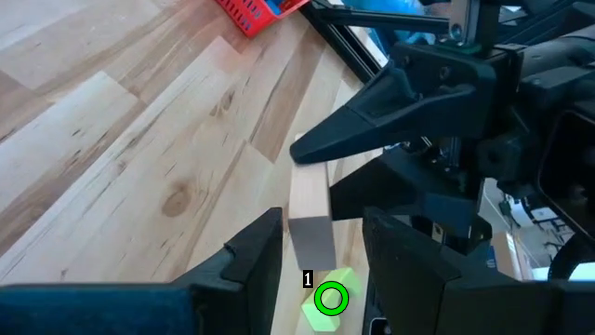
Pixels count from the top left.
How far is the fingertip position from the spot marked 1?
roughly 20.8 cm
